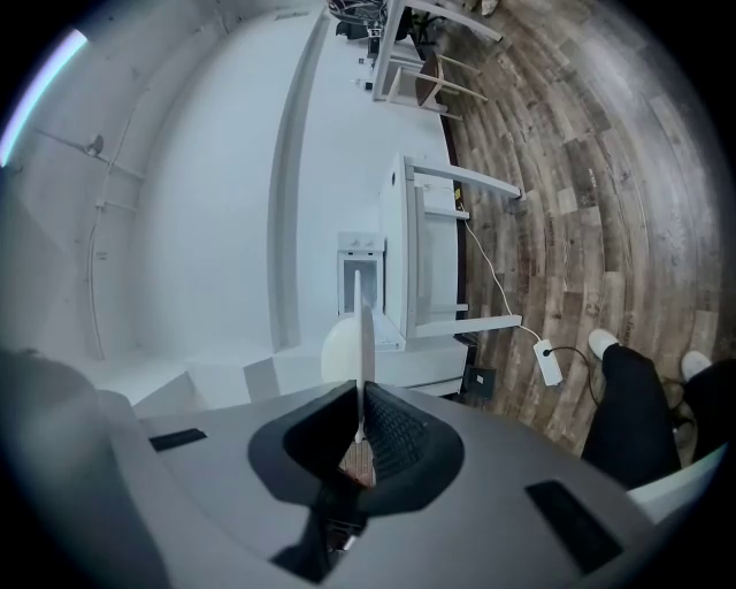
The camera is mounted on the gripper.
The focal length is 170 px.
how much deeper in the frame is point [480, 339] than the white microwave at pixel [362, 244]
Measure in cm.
roughly 29.4 centimetres
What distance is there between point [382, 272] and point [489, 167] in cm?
roughly 113.5 centimetres
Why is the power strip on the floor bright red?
The power strip on the floor is white, not red.
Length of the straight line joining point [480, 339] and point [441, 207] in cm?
roughly 110.0 centimetres
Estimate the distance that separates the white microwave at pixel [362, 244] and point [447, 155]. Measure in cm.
roughly 130.3 centimetres
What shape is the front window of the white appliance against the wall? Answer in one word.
Rectangular
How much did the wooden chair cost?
The photo can't show what the chair cost.
